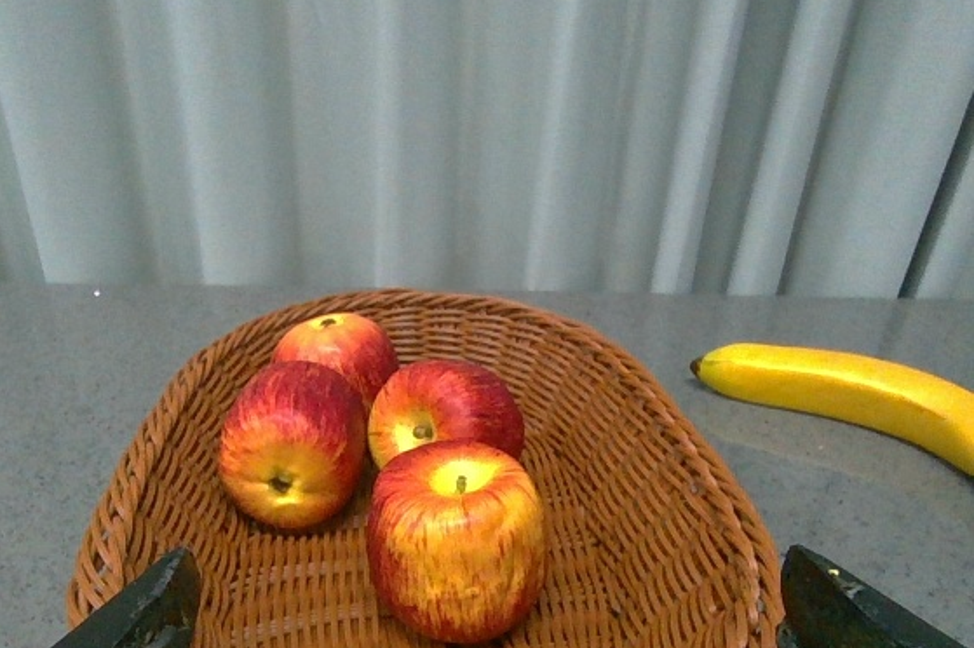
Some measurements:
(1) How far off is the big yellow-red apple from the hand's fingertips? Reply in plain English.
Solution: About 5.4 inches from the big yellow-red apple.
